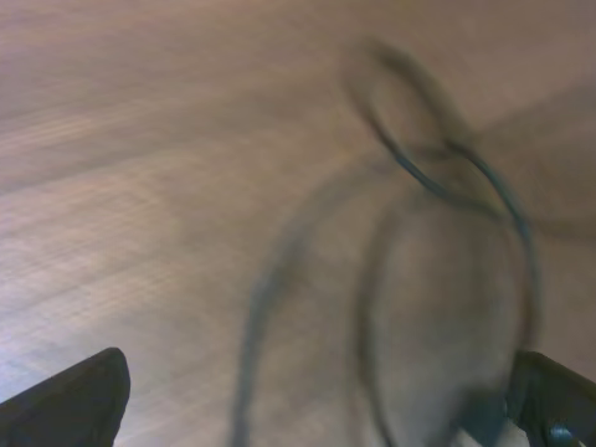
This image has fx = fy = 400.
The spot at pixel column 558, row 286 — depth (cm)?
around 17.6 cm
Range to the spot at pixel column 24, row 236 (cm)?
around 15.9 cm
Estimate depth: the spot at pixel column 323, row 205. I need it in cm.
around 17.5 cm
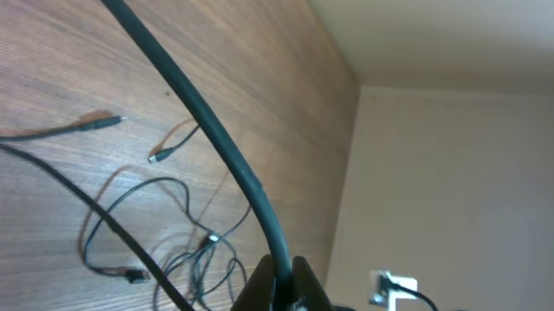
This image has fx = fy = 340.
The spot at pixel column 64, row 135 — depth (cm)?
around 28.7 cm
Range to the spot at pixel column 31, row 213 (cm)?
around 27.2 cm
Estimate depth: the spot at pixel column 282, row 177. I need it in cm.
around 64.8 cm
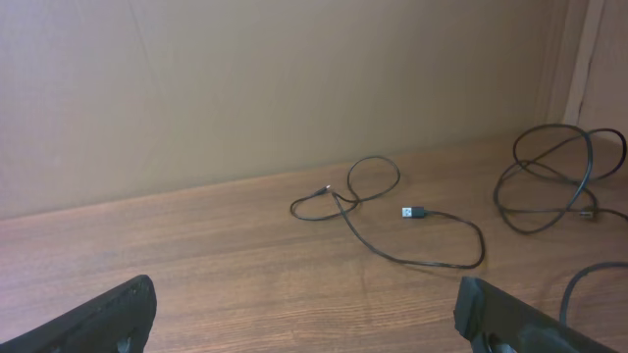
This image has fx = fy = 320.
The spot at pixel column 266, row 38 — depth (cm)?
around 54.0 cm
Range to the spot at pixel column 280, row 258 (cm)?
around 40.1 cm
Estimate depth: the spot at pixel column 461, row 33. I need it in cm.
around 55.3 cm
